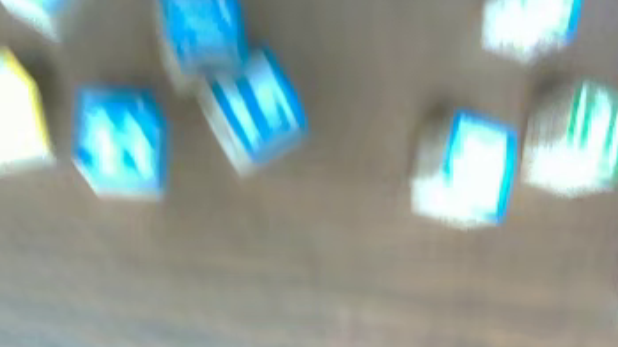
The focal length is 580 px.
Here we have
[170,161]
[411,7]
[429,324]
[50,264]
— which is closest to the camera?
[50,264]

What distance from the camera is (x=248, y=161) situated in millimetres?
257

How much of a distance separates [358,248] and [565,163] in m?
0.10

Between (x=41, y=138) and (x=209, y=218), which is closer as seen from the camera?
(x=41, y=138)

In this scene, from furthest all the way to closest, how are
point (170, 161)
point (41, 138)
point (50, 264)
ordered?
1. point (170, 161)
2. point (50, 264)
3. point (41, 138)

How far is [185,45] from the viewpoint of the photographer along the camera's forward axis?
232mm

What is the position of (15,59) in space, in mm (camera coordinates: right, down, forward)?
(-129, -51, 238)

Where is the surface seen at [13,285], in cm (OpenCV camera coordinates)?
(-12.3, 4.7, 22.3)

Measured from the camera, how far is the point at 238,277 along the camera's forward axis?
0.830ft

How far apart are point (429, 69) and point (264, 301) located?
14.0 cm

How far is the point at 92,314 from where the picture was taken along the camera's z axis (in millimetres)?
231

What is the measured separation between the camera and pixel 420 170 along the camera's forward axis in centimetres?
28.5

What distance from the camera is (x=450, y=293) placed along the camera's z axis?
0.28 meters

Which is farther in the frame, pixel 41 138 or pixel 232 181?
pixel 232 181

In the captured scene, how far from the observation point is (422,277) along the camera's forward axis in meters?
0.28

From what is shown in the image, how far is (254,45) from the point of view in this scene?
0.897 feet

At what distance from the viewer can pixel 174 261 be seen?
0.24 meters

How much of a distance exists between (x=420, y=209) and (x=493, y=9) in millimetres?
109

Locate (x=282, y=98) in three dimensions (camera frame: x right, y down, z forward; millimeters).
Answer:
(-12, -31, 241)

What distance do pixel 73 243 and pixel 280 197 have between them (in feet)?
0.31

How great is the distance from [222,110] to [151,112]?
2.9cm

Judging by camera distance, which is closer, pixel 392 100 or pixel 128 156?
pixel 128 156

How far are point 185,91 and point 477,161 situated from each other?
0.13 metres
